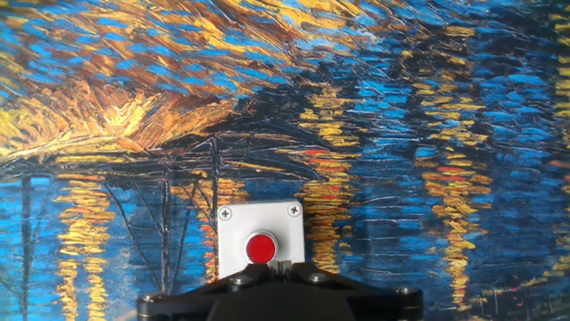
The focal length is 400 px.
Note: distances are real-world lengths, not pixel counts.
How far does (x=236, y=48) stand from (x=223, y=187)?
140 mm

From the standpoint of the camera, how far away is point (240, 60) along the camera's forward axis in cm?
40.5

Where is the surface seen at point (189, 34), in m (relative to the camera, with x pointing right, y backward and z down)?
(-0.099, -0.405, -0.123)

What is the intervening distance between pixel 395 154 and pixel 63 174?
328mm

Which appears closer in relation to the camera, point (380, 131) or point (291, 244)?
point (291, 244)

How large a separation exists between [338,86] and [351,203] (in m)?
0.119

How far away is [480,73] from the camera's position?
410 mm

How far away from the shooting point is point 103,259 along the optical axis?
393 millimetres

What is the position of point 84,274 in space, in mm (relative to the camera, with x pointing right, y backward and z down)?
(-197, -391, 113)

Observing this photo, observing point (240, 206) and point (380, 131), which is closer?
point (240, 206)

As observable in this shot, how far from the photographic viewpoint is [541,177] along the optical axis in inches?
15.97

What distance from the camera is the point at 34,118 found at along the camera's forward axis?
397mm

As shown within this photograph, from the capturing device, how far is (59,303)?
0.389 metres

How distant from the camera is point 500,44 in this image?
412 millimetres

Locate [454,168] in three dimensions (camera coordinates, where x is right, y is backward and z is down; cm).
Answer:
(16.7, -40.4, 1.2)

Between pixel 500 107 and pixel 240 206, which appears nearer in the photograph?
pixel 240 206

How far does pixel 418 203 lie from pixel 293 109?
156 mm

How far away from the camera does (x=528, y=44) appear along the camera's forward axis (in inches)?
16.23

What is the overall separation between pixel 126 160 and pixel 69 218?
7.8cm

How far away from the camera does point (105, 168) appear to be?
1.302ft

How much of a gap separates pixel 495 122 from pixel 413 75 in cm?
9.5
